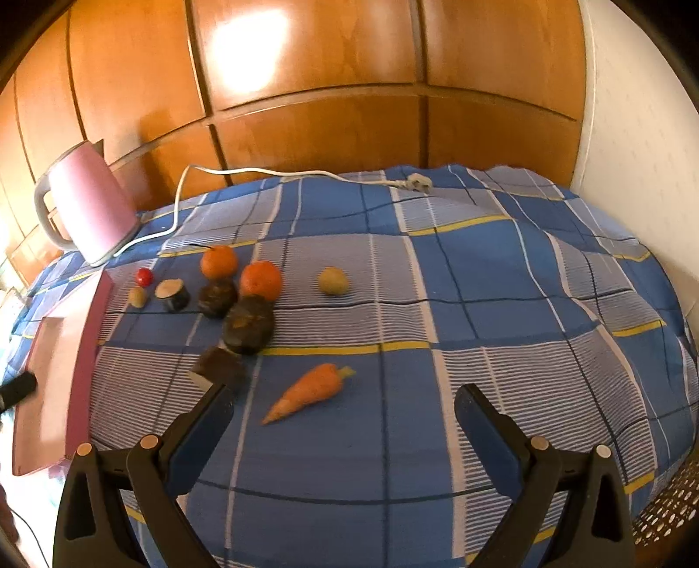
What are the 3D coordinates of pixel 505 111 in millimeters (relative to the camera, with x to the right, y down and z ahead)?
(297, -358, 329)

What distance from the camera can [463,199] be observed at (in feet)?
1.115

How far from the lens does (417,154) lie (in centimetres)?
42.3

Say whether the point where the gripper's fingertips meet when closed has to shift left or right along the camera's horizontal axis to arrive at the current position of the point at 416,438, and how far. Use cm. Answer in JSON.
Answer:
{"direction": "right", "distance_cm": 4.2}

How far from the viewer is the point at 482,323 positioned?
197 mm

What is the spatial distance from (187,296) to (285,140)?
1.088 ft

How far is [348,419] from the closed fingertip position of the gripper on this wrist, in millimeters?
44

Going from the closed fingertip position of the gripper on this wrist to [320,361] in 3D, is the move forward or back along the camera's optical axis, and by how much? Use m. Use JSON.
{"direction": "forward", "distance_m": 0.060}

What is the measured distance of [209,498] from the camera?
0.118m

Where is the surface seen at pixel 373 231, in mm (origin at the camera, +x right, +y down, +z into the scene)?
(34, -85, 300)

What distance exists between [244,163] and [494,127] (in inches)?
18.93

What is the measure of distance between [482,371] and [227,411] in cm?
16.2

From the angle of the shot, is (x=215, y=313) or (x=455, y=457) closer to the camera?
(x=455, y=457)

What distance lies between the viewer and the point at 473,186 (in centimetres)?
36.9

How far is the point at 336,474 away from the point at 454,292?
175mm

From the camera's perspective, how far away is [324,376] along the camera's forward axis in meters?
0.161

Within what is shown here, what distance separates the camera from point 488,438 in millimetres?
71

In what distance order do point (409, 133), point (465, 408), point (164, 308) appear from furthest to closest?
1. point (409, 133)
2. point (164, 308)
3. point (465, 408)

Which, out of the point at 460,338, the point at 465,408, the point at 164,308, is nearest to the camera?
the point at 465,408

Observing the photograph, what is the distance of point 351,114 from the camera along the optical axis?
0.373 m

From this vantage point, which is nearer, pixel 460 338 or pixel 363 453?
pixel 363 453

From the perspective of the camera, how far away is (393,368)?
0.180 m

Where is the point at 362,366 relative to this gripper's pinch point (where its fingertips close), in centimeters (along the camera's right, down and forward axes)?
(1.2, 0.6, 5.4)

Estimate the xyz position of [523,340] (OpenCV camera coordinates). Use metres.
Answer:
(0.144, 0.028, 0.180)

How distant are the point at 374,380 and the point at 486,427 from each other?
0.345ft

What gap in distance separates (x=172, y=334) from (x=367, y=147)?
421mm

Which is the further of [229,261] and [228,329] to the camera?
[229,261]
